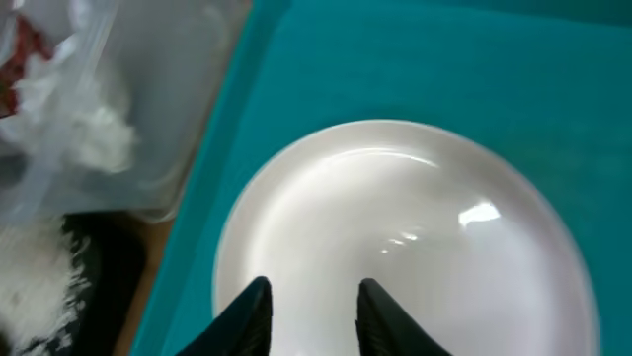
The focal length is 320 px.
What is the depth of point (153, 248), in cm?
24.7
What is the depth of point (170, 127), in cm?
24.5
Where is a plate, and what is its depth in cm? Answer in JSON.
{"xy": [385, 202], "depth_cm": 18.3}
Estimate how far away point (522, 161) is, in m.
0.16
